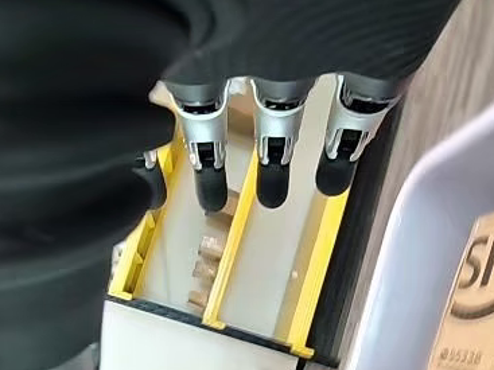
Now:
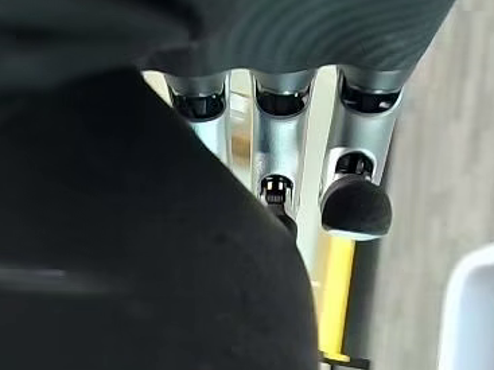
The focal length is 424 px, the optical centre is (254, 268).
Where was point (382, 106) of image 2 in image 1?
on the gripper
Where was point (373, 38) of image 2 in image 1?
on the gripper
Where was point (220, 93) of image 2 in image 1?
on the gripper
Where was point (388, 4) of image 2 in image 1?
on the gripper
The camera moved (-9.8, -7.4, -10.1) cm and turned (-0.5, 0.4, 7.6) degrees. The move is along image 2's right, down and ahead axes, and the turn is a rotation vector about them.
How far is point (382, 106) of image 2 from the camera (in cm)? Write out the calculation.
Match in image 1: it moves with the camera, so can't triangulate
Estimated depth ≈ 11.7 cm
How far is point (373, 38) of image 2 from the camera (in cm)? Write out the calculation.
Match in image 1: it moves with the camera, so can't triangulate
Estimated depth ≈ 8.0 cm
